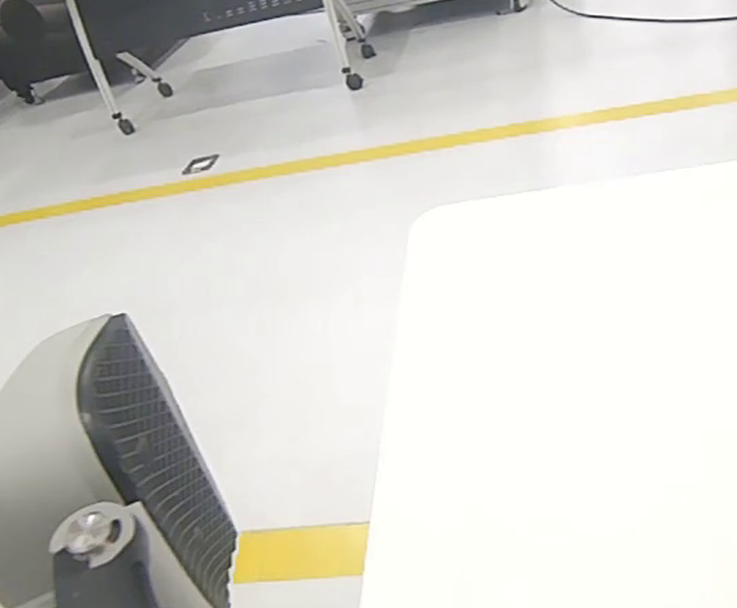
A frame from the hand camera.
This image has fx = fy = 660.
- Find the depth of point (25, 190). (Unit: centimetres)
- 305.7 cm
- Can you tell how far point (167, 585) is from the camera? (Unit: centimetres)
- 8.9 cm
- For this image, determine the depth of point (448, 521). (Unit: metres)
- 0.326 m
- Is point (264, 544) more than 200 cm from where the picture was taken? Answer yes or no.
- no
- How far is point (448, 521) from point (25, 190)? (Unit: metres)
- 3.152 m
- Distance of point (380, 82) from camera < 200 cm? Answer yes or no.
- no
